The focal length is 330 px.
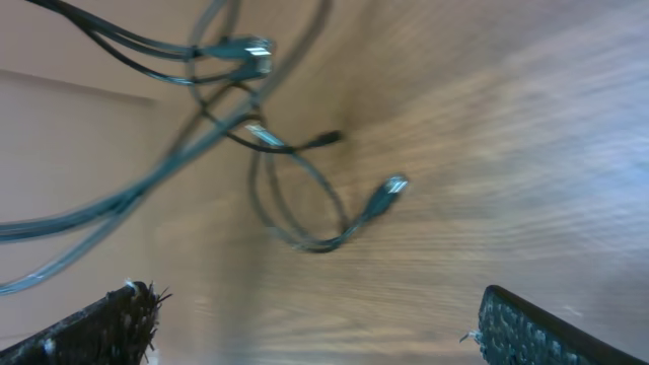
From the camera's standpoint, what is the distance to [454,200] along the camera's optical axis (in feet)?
0.707

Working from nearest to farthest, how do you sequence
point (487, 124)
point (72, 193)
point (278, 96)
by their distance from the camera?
1. point (487, 124)
2. point (278, 96)
3. point (72, 193)

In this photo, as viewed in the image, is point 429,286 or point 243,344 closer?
point 429,286

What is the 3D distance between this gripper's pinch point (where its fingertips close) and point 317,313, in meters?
0.249

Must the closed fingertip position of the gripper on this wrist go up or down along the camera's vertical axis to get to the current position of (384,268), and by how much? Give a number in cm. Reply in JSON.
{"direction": "down", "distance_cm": 3.4}

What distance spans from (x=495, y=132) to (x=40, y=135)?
1.051 metres

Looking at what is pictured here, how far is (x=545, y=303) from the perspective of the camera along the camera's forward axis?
0.173 meters

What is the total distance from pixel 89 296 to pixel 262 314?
2.151ft

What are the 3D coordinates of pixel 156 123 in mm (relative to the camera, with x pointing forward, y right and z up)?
(936, -472, 165)

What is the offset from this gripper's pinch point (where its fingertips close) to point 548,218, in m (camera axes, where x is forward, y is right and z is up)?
(0.079, 0.121, 0.015)

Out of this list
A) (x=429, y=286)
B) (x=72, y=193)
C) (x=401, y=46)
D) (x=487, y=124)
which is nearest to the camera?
(x=487, y=124)

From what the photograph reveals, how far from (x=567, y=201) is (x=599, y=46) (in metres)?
0.077

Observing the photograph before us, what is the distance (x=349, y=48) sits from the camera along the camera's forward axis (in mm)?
304

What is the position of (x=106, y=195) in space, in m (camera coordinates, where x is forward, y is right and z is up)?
(0.898, -0.590, -0.040)

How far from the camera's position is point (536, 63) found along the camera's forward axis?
181 mm

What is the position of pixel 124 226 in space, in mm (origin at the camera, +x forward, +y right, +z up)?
(903, -545, -127)

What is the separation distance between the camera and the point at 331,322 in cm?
30.7

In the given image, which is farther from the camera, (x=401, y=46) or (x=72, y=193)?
(x=72, y=193)

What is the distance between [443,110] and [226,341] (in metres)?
0.457

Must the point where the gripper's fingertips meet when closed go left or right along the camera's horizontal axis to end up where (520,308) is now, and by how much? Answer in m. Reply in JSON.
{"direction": "right", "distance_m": 0.048}

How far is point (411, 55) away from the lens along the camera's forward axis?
248 millimetres

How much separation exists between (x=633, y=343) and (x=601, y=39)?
0.142 metres

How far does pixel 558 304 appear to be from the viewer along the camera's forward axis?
16.8 cm

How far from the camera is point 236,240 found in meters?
0.479

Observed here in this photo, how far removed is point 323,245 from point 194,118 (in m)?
0.470

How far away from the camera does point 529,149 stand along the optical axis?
0.182 metres
